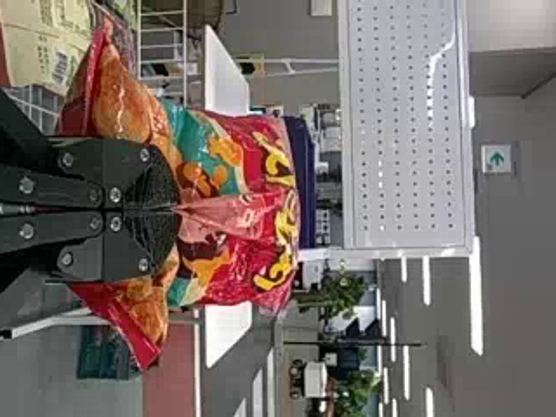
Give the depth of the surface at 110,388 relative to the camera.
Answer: 2.09 m.
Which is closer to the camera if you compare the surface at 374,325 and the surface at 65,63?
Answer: The surface at 65,63.
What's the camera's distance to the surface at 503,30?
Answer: 2.06 m.
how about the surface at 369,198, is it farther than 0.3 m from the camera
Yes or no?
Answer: Yes.
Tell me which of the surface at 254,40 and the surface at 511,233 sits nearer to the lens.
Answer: The surface at 254,40.
